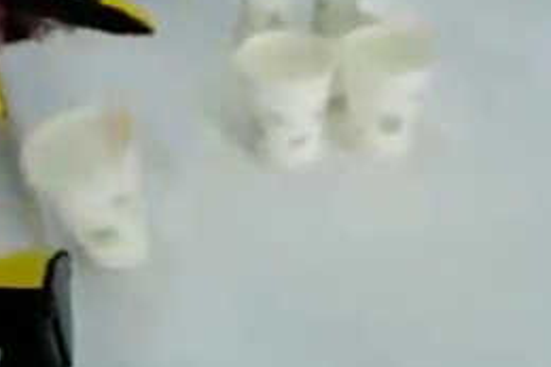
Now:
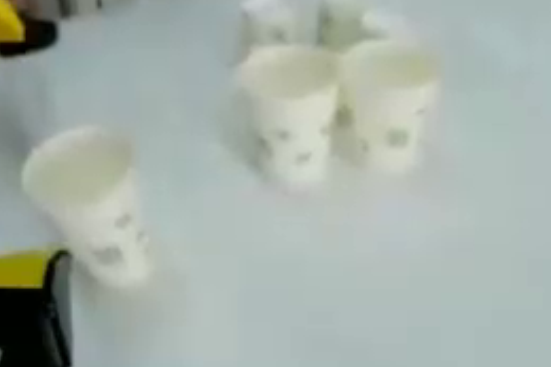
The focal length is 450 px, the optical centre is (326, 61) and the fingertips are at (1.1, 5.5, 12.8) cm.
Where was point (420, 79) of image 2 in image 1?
[415, 66]
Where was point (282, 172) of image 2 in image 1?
[277, 156]
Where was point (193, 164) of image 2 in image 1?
[190, 146]
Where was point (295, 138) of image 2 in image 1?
[289, 123]
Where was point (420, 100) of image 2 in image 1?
[415, 87]
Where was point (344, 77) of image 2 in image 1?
[339, 63]
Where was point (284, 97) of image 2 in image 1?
[279, 81]
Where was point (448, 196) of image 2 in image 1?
[441, 182]
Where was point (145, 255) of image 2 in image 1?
[140, 236]
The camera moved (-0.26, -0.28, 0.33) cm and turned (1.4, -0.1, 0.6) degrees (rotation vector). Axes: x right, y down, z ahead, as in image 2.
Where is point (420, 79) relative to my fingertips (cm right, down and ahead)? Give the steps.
In image 1: (415, 66)
Lens distortion: small
With the camera's turn undone = (415, 66) rotated by (-1.4, 0.1, -0.6) degrees = (416, 76)
Parallax in x = 416 - 420 = -4 px, too small to triangulate
Depth by eye ≈ 31.4 cm
Right of the camera = (x - centre x) · depth / focal length = (420 - 326) · 31.4 / 450 = 6.6 cm
Down from the camera = (y - centre y) · depth / focal length = (79 - 61) · 31.4 / 450 = 1.3 cm
From the fingertips = (right, down, depth) - fingertips = (6.6, 1.3, 31.4) - (1.1, 5.5, 12.8) = (5.5, -4.2, 18.6) cm
Would the fingertips close on that exact spot? no
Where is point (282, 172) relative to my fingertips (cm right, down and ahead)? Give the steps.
In image 1: (277, 156)
Lens distortion: small
With the camera's turn undone = (277, 156) rotated by (-1.4, 0.1, -0.6) degrees = (279, 168)
Parallax in y = 168 - 172 = -4 px, too small to triangulate
Depth by eye ≈ 32.6 cm
Right of the camera ≈ -3.3 cm
Down from the camera ≈ 8.3 cm
From the fingertips = (right, down, depth) - fingertips = (-3.3, 8.3, 32.6) - (1.1, 5.5, 12.8) = (-4.4, 2.8, 19.8) cm
Would the fingertips close on that exact spot? no
